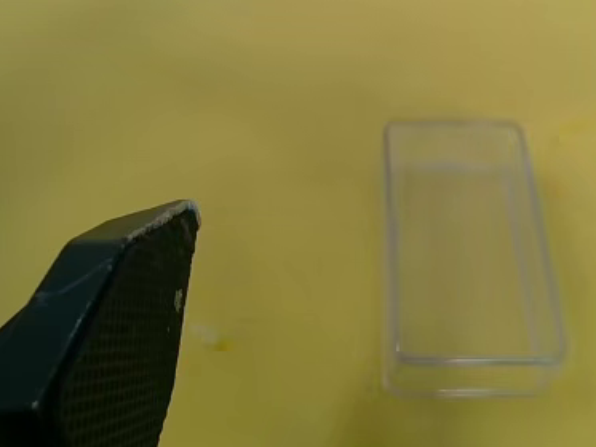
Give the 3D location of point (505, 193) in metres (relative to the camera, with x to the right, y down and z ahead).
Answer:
(0.054, -0.008, 0.157)

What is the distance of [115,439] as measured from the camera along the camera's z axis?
72 mm

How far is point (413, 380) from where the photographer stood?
136 millimetres

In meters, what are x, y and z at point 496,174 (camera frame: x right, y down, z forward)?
(0.052, -0.013, 0.161)

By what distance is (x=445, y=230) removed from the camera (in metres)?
0.154

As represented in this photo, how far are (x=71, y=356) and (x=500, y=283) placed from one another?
0.106m

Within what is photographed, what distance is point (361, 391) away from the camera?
13.5 cm

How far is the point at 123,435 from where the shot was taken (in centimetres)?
7.4

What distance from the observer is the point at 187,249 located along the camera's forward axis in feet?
0.335

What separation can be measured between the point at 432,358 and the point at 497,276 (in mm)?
25

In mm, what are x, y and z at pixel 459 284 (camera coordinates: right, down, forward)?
(38, 14, 145)

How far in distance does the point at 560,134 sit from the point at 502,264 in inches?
1.92

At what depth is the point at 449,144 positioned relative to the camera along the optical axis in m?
0.169

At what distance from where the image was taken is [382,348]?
140 millimetres

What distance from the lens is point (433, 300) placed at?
0.473 feet

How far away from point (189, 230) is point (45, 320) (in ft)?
0.125
